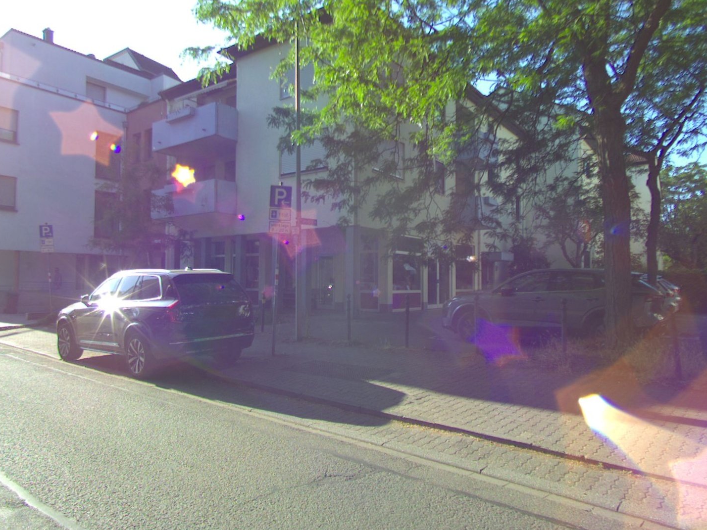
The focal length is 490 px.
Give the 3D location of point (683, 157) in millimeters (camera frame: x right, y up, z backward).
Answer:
(11623, 3693, -17983)

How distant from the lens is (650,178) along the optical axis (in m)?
44.3

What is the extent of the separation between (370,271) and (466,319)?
289 inches

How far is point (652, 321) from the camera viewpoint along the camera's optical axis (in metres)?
9.09

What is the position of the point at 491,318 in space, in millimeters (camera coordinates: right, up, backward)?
(2876, -1095, -10504)

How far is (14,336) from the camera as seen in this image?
14.0 meters

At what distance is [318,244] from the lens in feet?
62.0

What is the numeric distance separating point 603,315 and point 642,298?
0.82m

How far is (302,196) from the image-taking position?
11579mm

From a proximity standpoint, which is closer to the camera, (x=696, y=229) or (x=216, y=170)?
(x=216, y=170)

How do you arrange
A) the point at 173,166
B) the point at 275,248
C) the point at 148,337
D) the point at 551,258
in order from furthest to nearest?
the point at 551,258, the point at 173,166, the point at 275,248, the point at 148,337

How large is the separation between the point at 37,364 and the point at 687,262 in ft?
83.0

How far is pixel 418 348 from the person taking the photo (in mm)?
10148

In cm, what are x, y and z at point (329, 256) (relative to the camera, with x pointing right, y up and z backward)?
(-91, 31, -1861)

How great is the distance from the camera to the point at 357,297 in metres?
15.4

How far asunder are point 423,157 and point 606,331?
17.1ft

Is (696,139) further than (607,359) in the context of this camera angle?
Yes

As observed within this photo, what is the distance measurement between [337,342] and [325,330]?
7.94 feet

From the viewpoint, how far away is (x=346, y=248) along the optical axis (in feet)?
60.2

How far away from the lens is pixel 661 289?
9.78m

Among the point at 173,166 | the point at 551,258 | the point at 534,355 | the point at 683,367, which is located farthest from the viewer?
the point at 551,258

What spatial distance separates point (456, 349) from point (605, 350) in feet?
8.75

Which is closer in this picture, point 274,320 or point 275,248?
point 274,320
